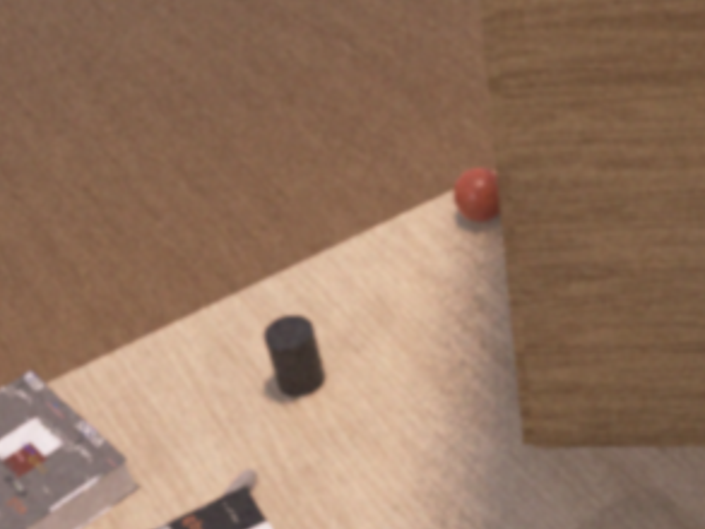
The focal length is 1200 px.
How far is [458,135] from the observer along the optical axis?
8.396 feet

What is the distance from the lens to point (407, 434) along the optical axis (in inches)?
34.50

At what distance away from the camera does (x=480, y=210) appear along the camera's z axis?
3.364 feet

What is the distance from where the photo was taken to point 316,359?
0.911 m

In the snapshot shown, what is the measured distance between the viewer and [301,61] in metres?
2.889

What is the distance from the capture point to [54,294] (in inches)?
92.68
